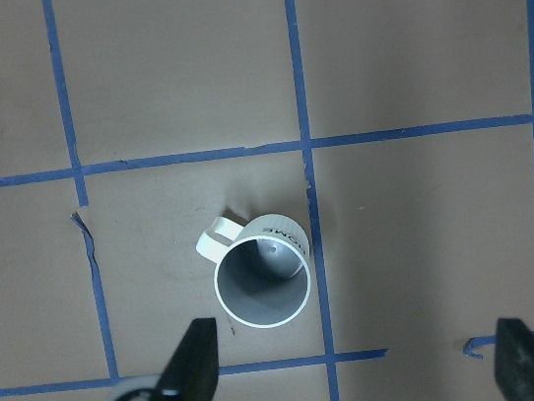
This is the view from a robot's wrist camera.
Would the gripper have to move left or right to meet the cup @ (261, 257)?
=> left
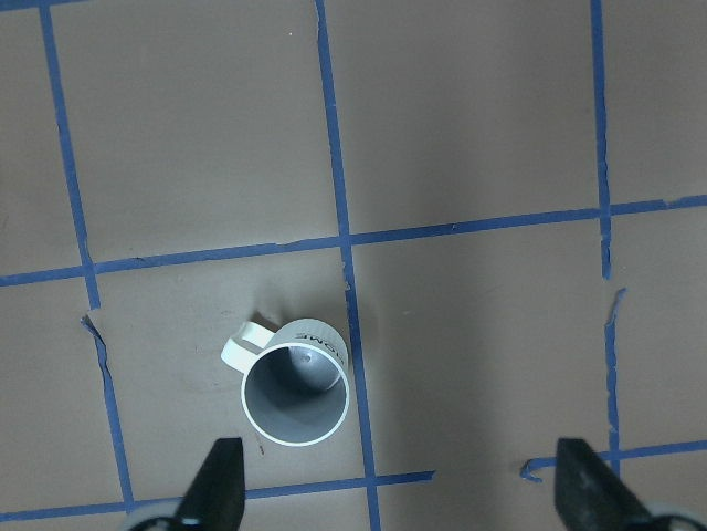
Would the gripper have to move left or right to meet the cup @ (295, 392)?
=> left
